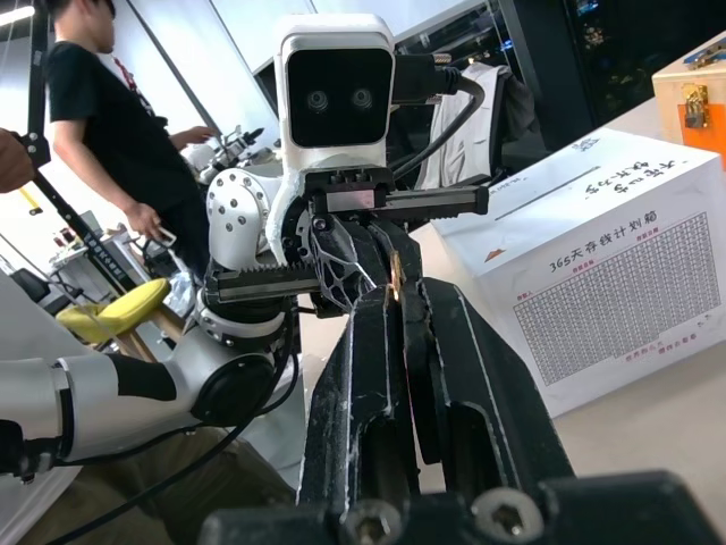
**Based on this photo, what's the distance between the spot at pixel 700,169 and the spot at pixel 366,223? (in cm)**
22.1 centimetres

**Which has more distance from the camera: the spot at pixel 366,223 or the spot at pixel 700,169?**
the spot at pixel 700,169

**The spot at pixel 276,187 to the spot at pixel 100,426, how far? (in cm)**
19.6 centimetres

